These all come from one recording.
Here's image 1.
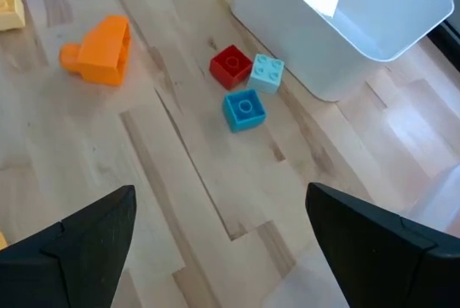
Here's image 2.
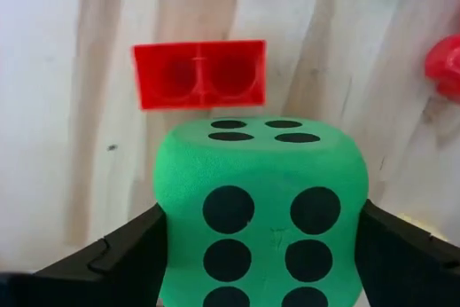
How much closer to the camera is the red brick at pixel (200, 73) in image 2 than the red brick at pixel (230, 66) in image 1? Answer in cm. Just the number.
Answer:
15.1
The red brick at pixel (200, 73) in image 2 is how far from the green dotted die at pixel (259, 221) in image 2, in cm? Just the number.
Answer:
8.3
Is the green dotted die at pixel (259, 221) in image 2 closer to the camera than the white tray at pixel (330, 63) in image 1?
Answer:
yes
